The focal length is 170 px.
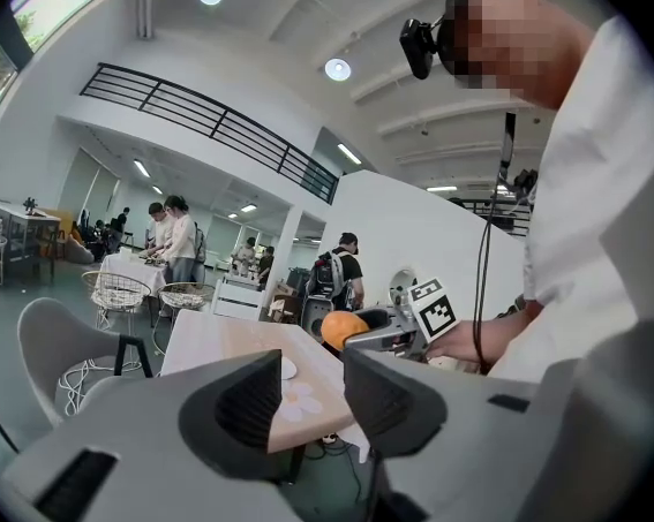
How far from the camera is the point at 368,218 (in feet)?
11.12

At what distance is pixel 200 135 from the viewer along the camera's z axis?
224.4cm

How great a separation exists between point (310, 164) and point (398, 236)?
281.4 centimetres

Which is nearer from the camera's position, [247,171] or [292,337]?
[292,337]

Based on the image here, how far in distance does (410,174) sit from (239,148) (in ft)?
21.31

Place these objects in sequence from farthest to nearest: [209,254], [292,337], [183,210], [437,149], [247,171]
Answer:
[209,254] → [437,149] → [247,171] → [183,210] → [292,337]

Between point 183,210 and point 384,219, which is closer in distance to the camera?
point 183,210

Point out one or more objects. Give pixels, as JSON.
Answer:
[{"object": "black cable", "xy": [480, 271]}]

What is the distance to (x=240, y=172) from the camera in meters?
2.85

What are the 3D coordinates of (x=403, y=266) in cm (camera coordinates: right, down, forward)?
(121.0, 8.8, 266.4)

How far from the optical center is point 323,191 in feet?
14.44

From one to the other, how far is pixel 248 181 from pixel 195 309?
2.63 m

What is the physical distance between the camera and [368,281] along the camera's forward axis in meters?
3.02

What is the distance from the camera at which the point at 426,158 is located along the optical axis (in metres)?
5.16

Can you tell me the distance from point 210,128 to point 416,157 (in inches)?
245.68

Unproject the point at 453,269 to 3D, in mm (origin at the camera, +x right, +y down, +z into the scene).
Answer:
(1756, 103, 2140)

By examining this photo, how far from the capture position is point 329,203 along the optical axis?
4.47 metres

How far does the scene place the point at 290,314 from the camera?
8.073 ft
